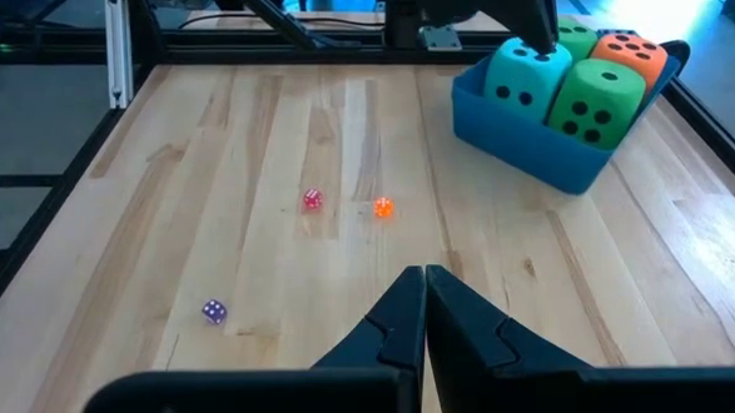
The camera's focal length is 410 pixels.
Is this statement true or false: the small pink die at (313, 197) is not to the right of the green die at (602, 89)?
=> true
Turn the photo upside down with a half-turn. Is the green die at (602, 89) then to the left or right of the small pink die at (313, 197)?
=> left
